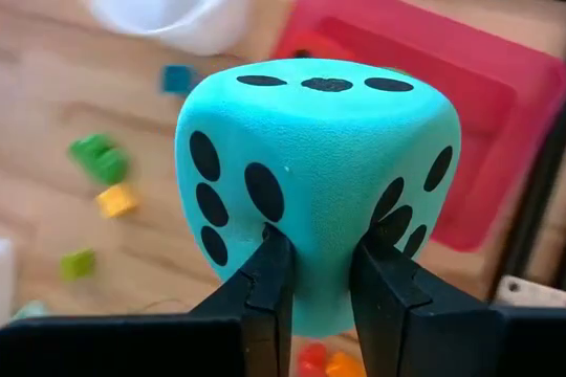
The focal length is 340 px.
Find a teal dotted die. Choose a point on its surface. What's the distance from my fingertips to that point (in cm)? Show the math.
Where the fingertips would meet: pixel (326, 245), depth ≈ 10.9 cm
Teal dotted die: pixel (319, 137), depth ≈ 8.3 cm
Ahead = object depth - fingertip depth = 8.3 - 10.9 = -2.6 cm
Right of the fingertips ≈ -0.4 cm
Down from the fingertips ≈ -3.0 cm
Straight-line distance = √(ahead² + right² + down²) = √((-2.6)² + (-0.4)² + (-3.0)²) = 4.0 cm
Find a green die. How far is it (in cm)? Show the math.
Position in the image: (79, 262)
Opposite edges: (74, 253), (82, 277)
Size in pixels = √((82 - 74)² + (277 - 253)²) = 25 px
Physical size ≈ 3.2 cm
Depth = focal length · physical size / size in pixels = 340 · 3.2 / 25 = 43.5 cm
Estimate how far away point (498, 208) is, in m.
0.357
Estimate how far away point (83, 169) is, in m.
0.447
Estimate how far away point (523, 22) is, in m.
0.344
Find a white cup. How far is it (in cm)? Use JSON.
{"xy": [197, 25], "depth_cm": 29.7}
